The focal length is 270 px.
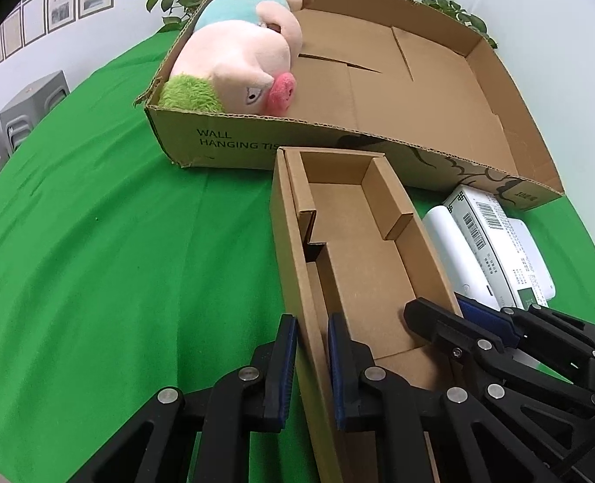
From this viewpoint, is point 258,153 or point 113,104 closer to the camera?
point 258,153

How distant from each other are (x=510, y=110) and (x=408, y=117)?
217 mm

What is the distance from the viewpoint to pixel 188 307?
6.22 inches

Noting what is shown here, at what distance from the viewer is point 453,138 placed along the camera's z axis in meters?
0.289

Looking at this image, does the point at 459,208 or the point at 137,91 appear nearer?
the point at 459,208

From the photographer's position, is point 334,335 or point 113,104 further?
point 113,104

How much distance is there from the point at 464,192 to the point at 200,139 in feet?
0.770

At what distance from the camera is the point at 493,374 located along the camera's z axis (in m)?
0.073

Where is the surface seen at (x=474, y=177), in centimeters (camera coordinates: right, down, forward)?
(16.6, -6.3, 21.2)

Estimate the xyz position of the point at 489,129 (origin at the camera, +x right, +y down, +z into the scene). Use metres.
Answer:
(0.295, -0.180, 0.317)

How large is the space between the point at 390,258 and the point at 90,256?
218 millimetres

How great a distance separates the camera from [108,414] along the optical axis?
0.107 meters

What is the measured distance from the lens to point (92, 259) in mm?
162

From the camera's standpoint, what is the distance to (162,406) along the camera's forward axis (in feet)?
0.201

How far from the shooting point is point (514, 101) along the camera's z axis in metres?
0.282

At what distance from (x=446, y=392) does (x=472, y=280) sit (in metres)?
0.128

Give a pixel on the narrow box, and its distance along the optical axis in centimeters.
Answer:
(357, 254), 16.6 centimeters

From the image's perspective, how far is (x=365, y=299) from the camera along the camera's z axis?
0.152 meters
